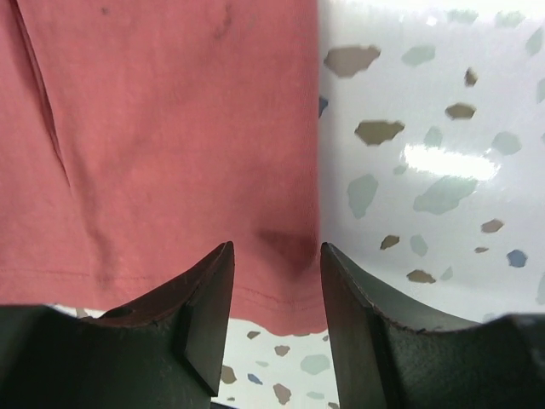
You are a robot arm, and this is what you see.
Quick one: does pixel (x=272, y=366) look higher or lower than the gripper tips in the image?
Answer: Pixel (x=272, y=366) is lower in the image.
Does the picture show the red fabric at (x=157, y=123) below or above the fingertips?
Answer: The red fabric at (x=157, y=123) appears above the fingertips in the picture.
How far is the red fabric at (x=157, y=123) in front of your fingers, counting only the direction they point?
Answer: Around 47 mm to go.
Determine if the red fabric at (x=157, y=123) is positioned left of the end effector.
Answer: yes
